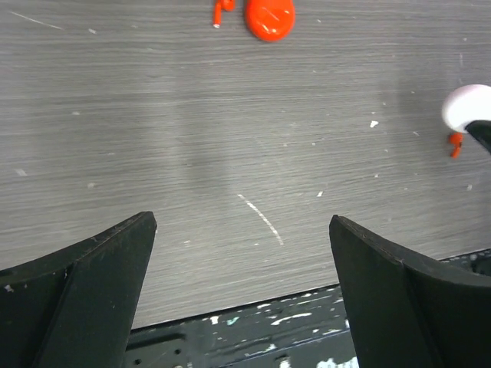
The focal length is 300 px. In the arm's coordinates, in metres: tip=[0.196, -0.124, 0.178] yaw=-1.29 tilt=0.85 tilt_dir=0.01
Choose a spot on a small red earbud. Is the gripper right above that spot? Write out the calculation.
Small red earbud: pixel (456, 142)
Spot straight below the gripper: (196, 190)
Offset right in the picture ~ 0.332 m
Offset up in the picture ~ 0.056 m
Picture right, in the arm's axes = (cos(yaw), sin(yaw)) = (cos(-1.29), sin(-1.29)) = (0.277, -0.961)
Picture up, in the arm's axes = (-sin(yaw), cos(yaw)) = (0.961, 0.277)
Move = offset right * picture right + offset up * picture up = 0.332 * (0.277, -0.961) + 0.056 * (0.961, 0.277) = (0.146, -0.304) m
Target = tip + move = (0.196, -0.124) + (0.146, -0.304) = (0.342, -0.428) m
Length of the move = sqrt(0.146**2 + (-0.304)**2) = 0.337 m
Lined up (within 0.02 m)? 0.337 >= 0.02, so no
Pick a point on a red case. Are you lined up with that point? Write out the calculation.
Red case: pixel (268, 17)
Spot straight below the gripper: (196, 190)
Offset right in the picture ~ 0.065 m
Offset up in the picture ~ 0.167 m
Picture right, in the arm's axes = (cos(yaw), sin(yaw)) = (cos(-1.29), sin(-1.29)) = (0.277, -0.961)
Picture up, in the arm's axes = (-sin(yaw), cos(yaw)) = (0.961, 0.277)
Move = offset right * picture right + offset up * picture up = 0.065 * (0.277, -0.961) + 0.167 * (0.961, 0.277) = (0.178, -0.016) m
Target = tip + move = (0.196, -0.124) + (0.178, -0.016) = (0.374, -0.140) m
Length of the move = sqrt(0.178**2 + (-0.016)**2) = 0.179 m
Lined up (within 0.02 m)? 0.179 >= 0.02, so no
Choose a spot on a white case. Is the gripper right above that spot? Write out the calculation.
White case: pixel (468, 107)
Spot straight below the gripper: (196, 190)
Offset right in the picture ~ 0.250 m
Offset up in the picture ~ 0.084 m
Picture right, in the arm's axes = (cos(yaw), sin(yaw)) = (cos(-1.29), sin(-1.29)) = (0.277, -0.961)
Picture up, in the arm's axes = (-sin(yaw), cos(yaw)) = (0.961, 0.277)
Move = offset right * picture right + offset up * picture up = 0.250 * (0.277, -0.961) + 0.084 * (0.961, 0.277) = (0.150, -0.217) m
Target = tip + move = (0.196, -0.124) + (0.150, -0.217) = (0.346, -0.341) m
Length of the move = sqrt(0.150**2 + (-0.217)**2) = 0.264 m
Lined up (within 0.02 m)? 0.264 >= 0.02, so no
